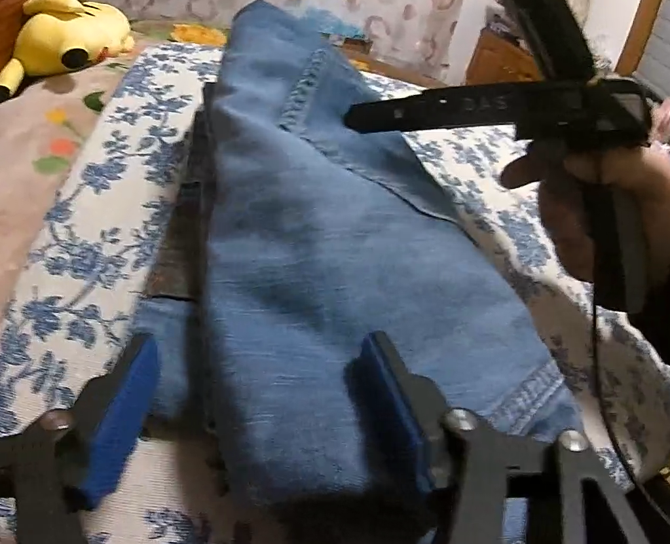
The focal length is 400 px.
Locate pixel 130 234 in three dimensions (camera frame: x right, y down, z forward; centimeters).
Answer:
(-9.9, -1.8, 17.9)

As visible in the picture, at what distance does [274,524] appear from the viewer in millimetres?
118

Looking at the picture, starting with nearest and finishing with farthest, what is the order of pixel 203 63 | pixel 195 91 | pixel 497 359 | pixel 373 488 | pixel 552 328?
pixel 373 488, pixel 497 359, pixel 552 328, pixel 195 91, pixel 203 63

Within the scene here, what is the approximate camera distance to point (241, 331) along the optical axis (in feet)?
0.407

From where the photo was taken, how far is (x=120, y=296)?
0.510 ft

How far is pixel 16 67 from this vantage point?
0.597m

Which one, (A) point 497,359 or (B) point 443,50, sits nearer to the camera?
(A) point 497,359

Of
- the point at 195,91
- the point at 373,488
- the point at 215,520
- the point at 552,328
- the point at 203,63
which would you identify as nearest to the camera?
the point at 373,488

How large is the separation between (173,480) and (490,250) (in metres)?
0.237

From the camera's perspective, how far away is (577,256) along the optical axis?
0.658 feet

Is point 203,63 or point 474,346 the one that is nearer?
point 474,346

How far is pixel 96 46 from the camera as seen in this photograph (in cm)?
70.1

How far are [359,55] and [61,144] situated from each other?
4.200 ft

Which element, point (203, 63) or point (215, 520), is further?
point (203, 63)

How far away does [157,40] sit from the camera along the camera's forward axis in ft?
3.236

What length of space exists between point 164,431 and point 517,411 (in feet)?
0.402

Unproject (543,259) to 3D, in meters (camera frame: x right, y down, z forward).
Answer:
(0.165, -0.007, 0.287)

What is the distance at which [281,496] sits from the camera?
90 millimetres

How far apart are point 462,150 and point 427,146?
0.048 metres

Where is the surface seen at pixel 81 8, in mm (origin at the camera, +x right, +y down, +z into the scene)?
(-557, -611, 649)

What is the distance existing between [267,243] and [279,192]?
0.074 ft

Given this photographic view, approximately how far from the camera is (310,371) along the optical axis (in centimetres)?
11.6

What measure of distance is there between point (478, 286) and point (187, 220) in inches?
5.49
